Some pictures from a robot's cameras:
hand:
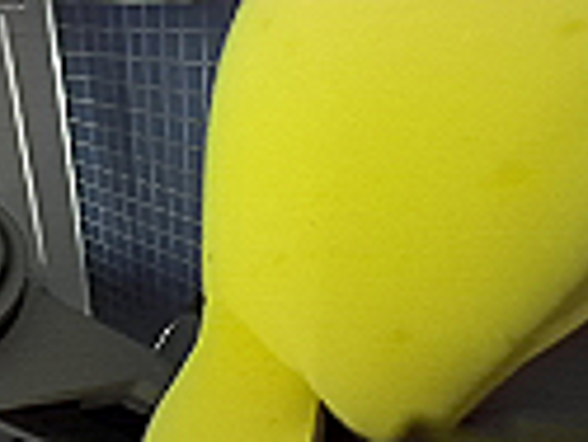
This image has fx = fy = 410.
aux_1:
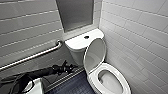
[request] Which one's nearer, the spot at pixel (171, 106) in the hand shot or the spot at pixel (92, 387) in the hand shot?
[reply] the spot at pixel (92, 387) in the hand shot
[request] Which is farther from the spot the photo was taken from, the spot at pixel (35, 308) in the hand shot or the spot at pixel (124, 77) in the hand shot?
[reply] the spot at pixel (124, 77) in the hand shot
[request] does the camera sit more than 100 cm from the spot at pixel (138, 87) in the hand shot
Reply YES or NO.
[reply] NO
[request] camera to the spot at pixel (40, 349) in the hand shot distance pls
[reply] approximately 27 cm
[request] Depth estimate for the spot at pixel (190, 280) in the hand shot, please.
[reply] approximately 96 cm
